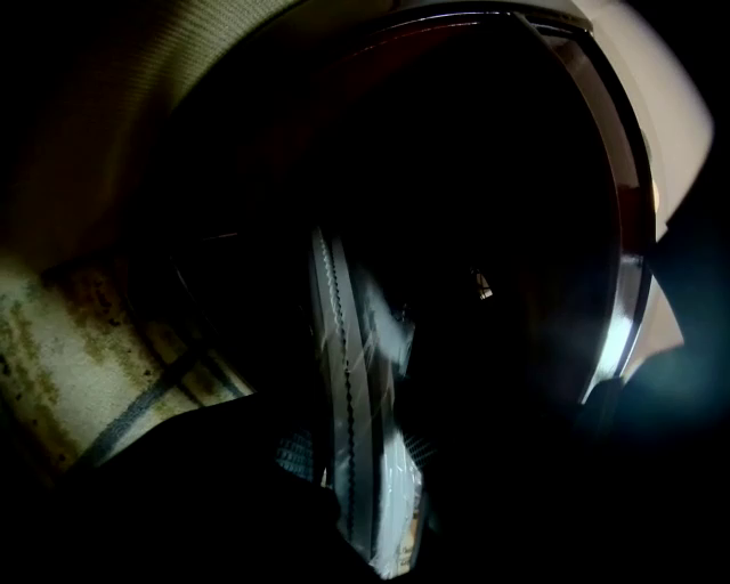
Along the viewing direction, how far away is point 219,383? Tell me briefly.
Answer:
Looking through the camera, point 219,383 is about 138 mm away.
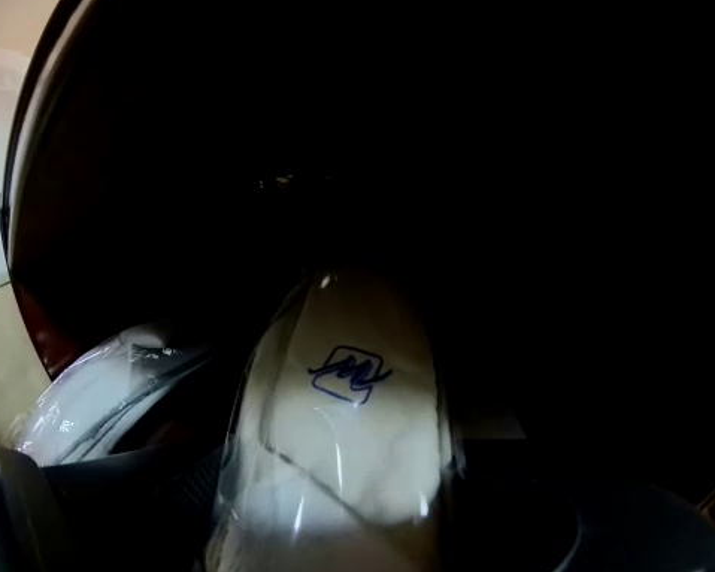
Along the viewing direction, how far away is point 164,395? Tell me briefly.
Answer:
Looking through the camera, point 164,395 is about 154 mm away.
